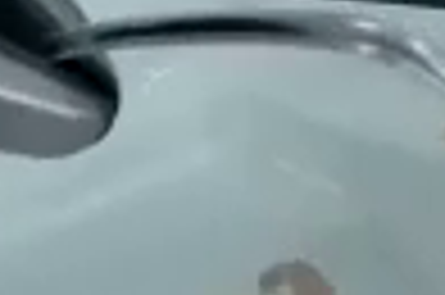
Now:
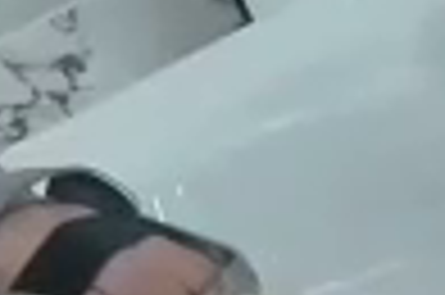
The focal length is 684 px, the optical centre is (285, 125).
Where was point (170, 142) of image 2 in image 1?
out of view
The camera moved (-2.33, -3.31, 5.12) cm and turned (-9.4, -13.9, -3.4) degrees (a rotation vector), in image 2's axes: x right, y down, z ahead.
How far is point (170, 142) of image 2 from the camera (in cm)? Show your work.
In image 1: out of view, so can't triangulate
Estimated depth ≈ 49.4 cm
